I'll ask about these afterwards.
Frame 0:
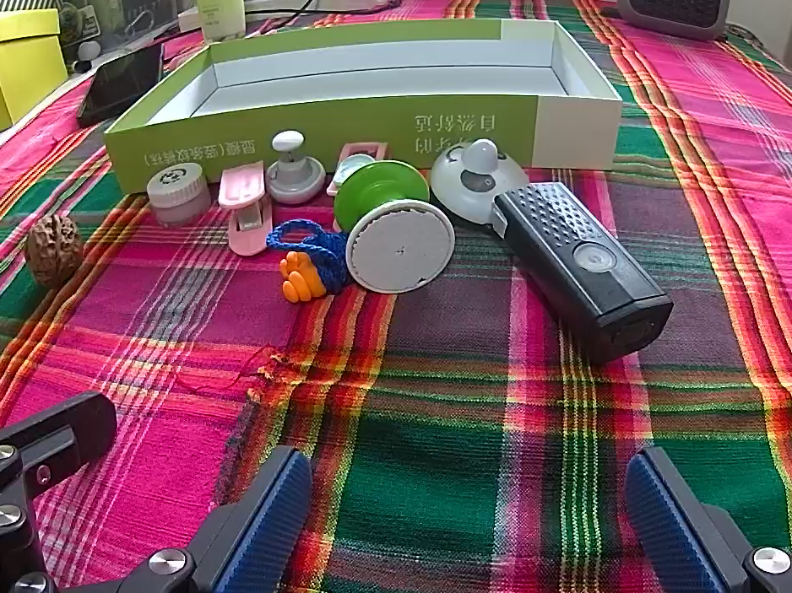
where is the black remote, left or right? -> right
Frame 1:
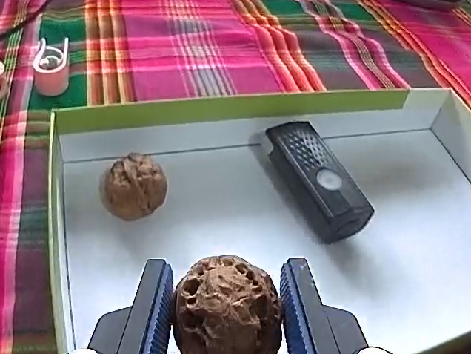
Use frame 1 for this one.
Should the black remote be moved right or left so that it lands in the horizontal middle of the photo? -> left
